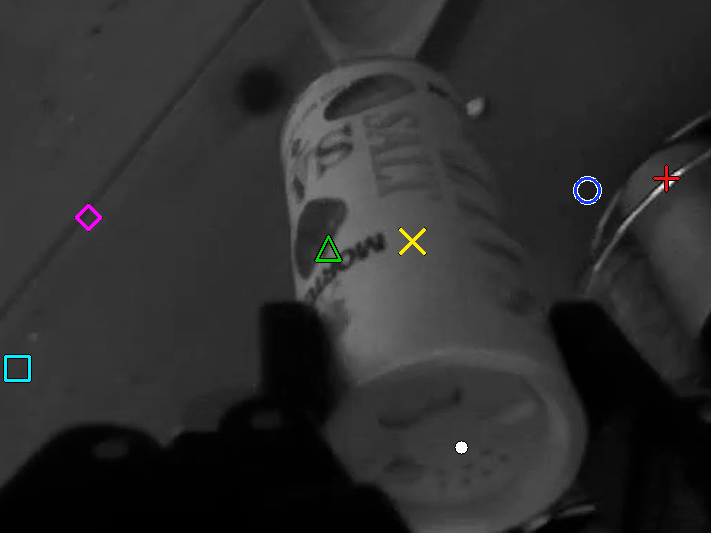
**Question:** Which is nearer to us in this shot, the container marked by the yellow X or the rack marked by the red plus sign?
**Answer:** The container

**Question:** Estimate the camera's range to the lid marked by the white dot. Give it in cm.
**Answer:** About 15.3cm

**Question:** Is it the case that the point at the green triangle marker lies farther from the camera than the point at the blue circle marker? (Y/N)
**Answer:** N

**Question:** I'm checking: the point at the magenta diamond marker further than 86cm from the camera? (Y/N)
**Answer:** N

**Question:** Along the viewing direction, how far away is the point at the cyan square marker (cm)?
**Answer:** About 44.9cm

